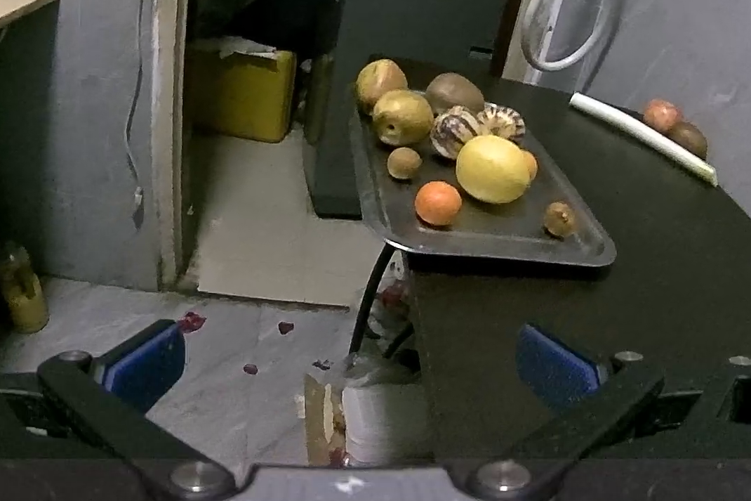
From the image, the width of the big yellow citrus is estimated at 61 millimeters.
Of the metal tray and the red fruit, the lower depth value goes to the metal tray.
